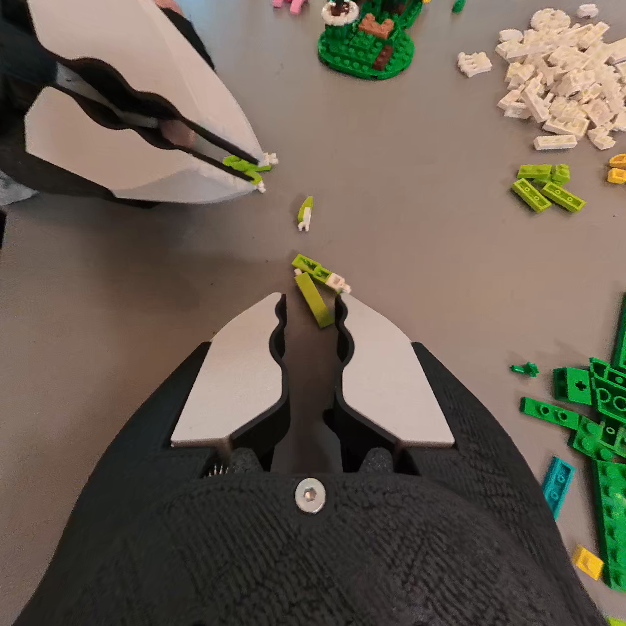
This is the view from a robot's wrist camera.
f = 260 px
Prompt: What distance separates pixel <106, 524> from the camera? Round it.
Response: Maybe 5 cm.

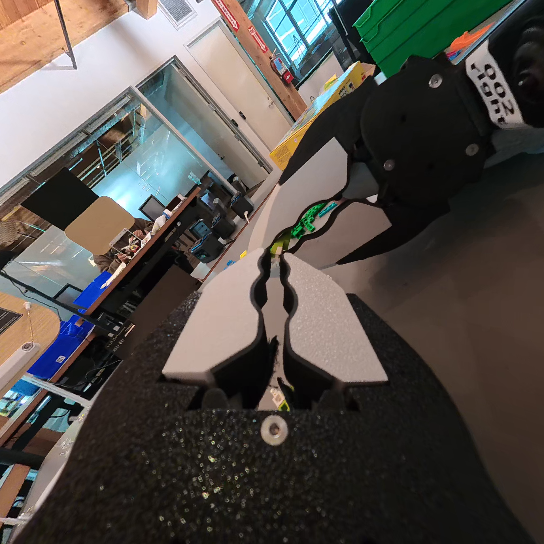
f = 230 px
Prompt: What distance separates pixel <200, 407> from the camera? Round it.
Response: Maybe 6 cm.

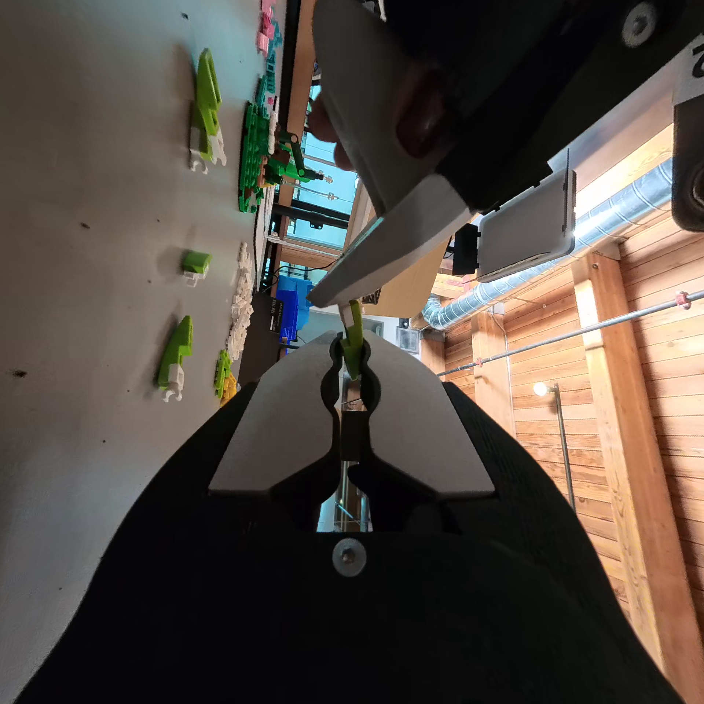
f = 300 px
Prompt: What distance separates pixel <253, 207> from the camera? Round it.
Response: Maybe 34 cm.

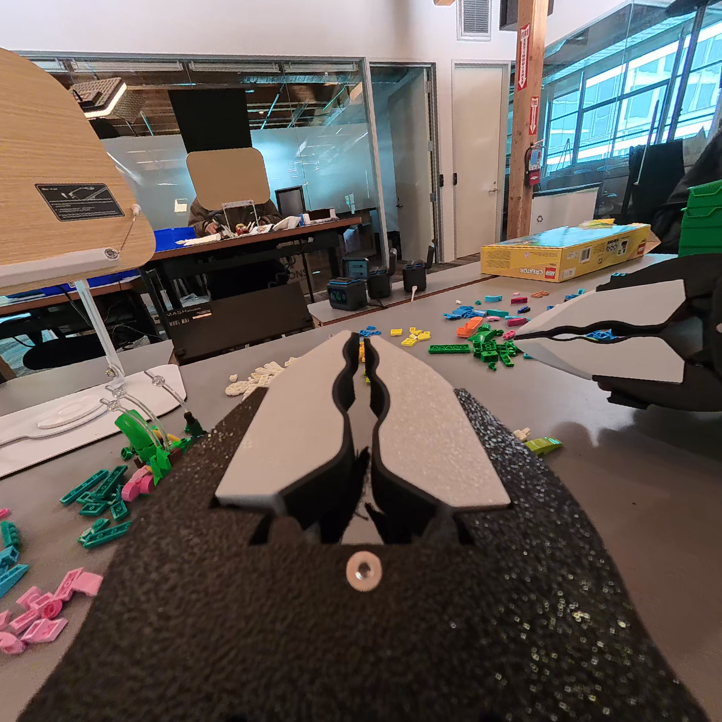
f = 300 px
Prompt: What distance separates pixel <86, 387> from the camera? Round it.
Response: Maybe 44 cm.

